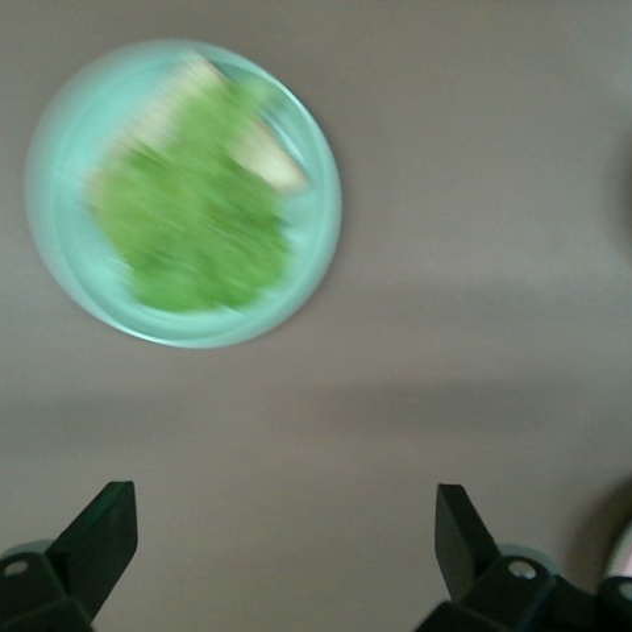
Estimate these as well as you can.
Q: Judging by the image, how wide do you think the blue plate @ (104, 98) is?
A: 220 mm
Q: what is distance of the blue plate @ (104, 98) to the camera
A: 341 mm
